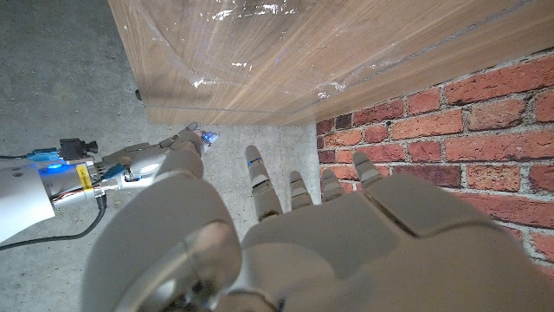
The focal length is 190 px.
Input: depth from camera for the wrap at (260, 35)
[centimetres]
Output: It's about 27.0 centimetres away.
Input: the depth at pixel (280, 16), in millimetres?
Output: Its depth is about 238 millimetres.
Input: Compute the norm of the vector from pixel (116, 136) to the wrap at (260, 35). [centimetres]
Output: Straight line: 67.1 centimetres.
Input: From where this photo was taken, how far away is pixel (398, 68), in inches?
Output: Its depth is about 16.6 inches.
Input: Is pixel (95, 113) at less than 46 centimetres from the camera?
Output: no
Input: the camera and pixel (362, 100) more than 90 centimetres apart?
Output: no
